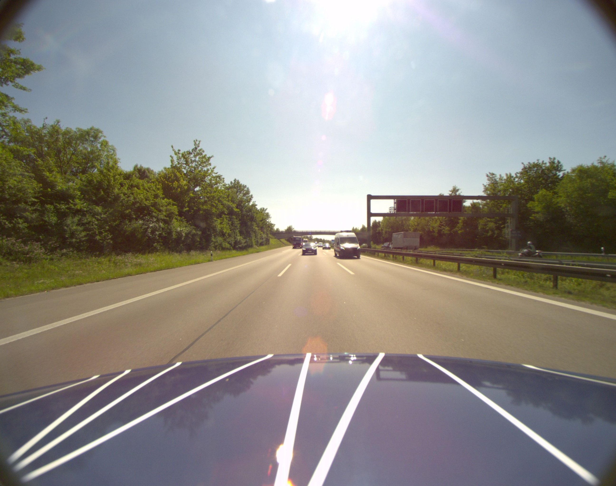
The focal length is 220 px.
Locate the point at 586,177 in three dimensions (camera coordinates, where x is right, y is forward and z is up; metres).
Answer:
(30.08, 23.47, 7.41)

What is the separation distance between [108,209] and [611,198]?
4346cm

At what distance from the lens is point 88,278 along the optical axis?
37.3 feet

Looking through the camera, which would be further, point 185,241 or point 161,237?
point 185,241

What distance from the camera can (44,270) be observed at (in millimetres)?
10773

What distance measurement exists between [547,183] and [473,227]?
12.0m

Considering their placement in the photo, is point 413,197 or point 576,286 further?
point 413,197

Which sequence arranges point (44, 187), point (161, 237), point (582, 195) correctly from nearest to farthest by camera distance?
point (44, 187) → point (161, 237) → point (582, 195)

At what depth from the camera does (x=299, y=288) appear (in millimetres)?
7882

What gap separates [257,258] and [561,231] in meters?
36.7

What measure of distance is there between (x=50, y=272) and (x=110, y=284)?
12.9ft

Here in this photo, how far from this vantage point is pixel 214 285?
352 inches

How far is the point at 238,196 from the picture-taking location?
153ft

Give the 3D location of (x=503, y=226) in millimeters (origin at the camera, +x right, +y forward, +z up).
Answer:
(31710, 35229, 3144)

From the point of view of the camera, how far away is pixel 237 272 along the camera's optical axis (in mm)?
13077

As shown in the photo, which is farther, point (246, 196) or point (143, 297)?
point (246, 196)

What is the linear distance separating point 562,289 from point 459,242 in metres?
43.6

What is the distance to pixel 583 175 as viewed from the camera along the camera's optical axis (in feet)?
78.3

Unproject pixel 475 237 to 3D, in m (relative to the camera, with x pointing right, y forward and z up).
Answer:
(30.26, 39.46, 1.37)

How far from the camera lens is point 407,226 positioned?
71475mm

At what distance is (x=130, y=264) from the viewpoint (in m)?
15.1

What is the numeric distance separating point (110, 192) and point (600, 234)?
44665 mm

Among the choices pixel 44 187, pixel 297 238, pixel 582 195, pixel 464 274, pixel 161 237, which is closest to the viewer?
pixel 464 274
